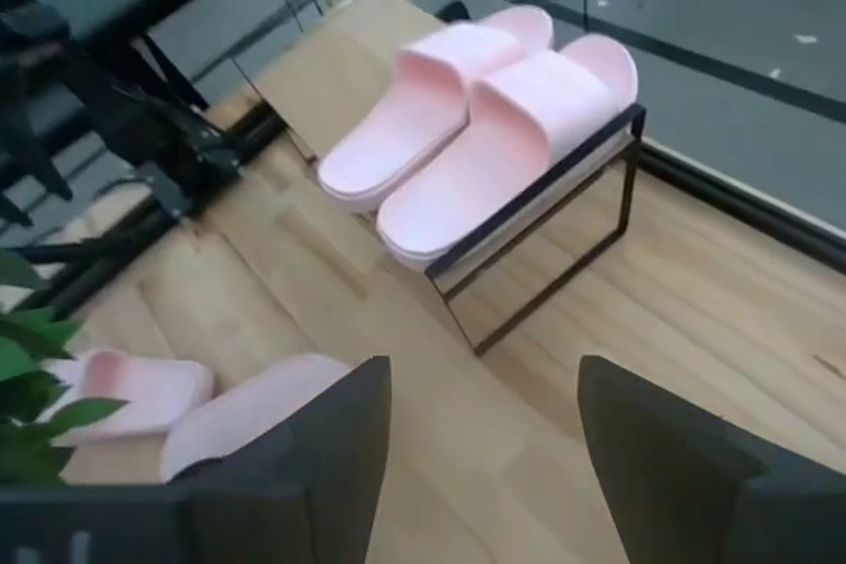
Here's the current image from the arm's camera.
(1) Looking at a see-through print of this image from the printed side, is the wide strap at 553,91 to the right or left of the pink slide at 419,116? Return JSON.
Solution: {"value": "right"}
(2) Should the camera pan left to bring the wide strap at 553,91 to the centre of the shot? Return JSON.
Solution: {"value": "no"}
